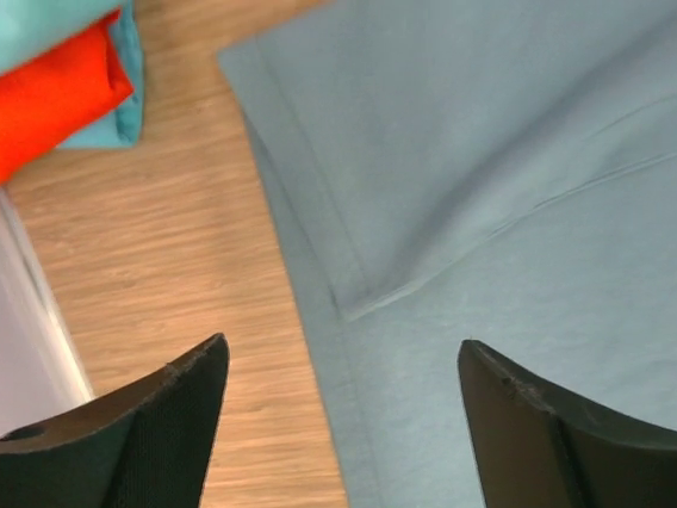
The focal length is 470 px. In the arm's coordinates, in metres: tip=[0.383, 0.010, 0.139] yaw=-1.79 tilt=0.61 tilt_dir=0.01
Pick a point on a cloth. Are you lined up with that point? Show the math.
Cloth: pixel (76, 80)
Going straight down, the gripper lands at: (384, 258)
Offset right in the picture ≈ -0.137 m
Offset up in the picture ≈ 0.091 m
Picture right, in the arm's axes = (cos(yaw), sin(yaw)) = (cos(-1.79), sin(-1.79)) = (-0.217, -0.976)
Picture up, in the arm's axes = (-sin(yaw), cos(yaw)) = (0.976, -0.217)
Move = offset right × picture right + offset up × picture up = -0.137 × (-0.217, -0.976) + 0.091 × (0.976, -0.217) = (0.119, 0.114) m
Target = tip + move = (0.383, 0.010) + (0.119, 0.114) = (0.502, 0.124) m
Length of the move = √(0.119² + 0.114²) = 0.165 m
Lined up (within 0.02 m)? 0.165 ≥ 0.02, so no
